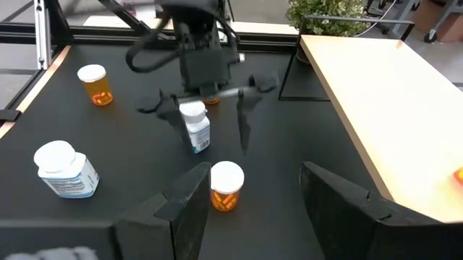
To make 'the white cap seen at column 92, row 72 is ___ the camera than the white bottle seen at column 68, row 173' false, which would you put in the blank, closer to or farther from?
Closer to.
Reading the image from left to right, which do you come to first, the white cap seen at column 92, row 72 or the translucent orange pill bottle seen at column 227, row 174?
The white cap.
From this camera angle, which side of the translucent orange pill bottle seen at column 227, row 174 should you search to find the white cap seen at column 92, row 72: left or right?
Left.
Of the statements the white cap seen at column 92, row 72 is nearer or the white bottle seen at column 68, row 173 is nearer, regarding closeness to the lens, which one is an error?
The white cap is nearer.
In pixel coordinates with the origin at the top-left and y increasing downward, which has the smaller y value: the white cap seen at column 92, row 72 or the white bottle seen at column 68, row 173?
The white cap.
